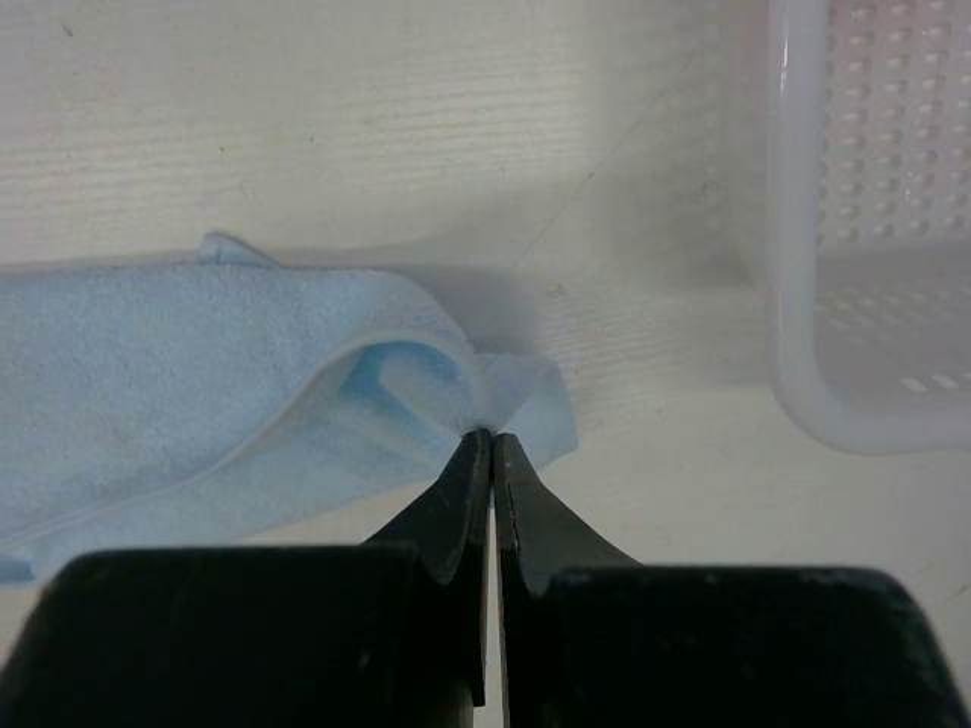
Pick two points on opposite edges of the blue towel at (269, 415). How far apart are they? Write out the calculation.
Real size ~ 12.4 cm
Opposite edges: (235, 244), (291, 520)
Apparent size = sqrt((291 - 235)**2 + (520 - 244)**2) = 282 px
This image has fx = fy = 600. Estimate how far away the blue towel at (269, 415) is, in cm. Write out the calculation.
Depth = focal length * real size / apparent size = 600 * 12.4 / 282 = 26.4 cm
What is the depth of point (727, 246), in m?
0.258
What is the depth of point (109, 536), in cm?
27.0
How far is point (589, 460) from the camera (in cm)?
28.5
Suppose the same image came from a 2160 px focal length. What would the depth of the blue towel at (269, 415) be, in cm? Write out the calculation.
Depth = focal length * real size / apparent size = 2160 * 12.4 / 282 = 95.0 cm
